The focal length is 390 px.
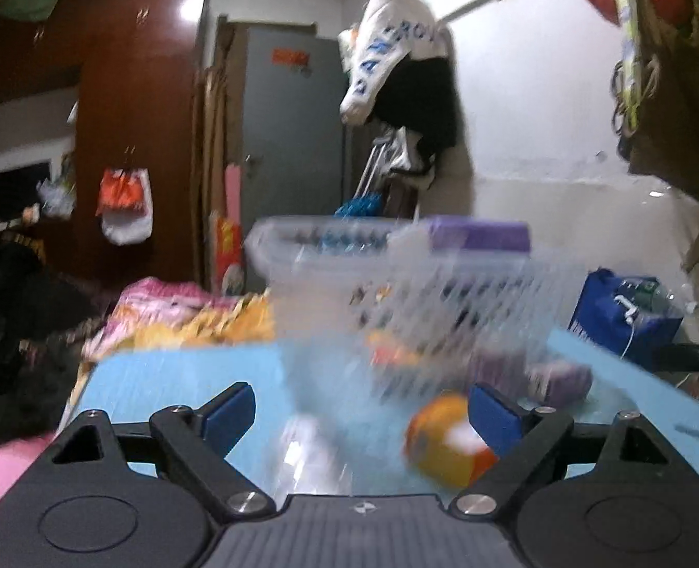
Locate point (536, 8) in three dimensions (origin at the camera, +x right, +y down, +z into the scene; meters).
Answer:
(0.582, -0.893, 0.897)

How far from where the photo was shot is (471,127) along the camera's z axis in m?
1.311

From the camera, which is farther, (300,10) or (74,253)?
(300,10)

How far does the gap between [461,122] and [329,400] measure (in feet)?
4.522

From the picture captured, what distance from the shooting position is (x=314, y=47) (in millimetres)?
2389

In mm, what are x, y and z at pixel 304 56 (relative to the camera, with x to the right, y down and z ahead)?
(-325, -1606, 2392)

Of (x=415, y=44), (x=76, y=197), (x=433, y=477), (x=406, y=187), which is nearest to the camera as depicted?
(x=433, y=477)

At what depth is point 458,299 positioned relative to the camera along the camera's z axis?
10.59 inches

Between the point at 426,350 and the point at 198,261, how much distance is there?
232.2 centimetres

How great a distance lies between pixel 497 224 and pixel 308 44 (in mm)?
2645

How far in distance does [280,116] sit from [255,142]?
0.250 m

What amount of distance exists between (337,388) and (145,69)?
2428 mm

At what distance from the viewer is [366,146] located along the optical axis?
2.511 metres

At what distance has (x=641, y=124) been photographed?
471 millimetres

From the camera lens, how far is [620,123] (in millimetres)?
583

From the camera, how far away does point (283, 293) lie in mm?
258

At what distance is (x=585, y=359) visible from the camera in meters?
0.395

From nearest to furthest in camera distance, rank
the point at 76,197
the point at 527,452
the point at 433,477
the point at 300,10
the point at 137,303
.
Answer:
the point at 527,452
the point at 433,477
the point at 137,303
the point at 76,197
the point at 300,10

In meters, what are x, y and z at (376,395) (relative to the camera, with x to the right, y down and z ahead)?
(0.019, 0.082, 0.279)

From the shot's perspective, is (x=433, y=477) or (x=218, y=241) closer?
(x=433, y=477)

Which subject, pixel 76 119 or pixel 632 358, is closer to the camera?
pixel 632 358

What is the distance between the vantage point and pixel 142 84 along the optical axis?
1.871 m

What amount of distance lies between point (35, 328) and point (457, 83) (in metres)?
1.686
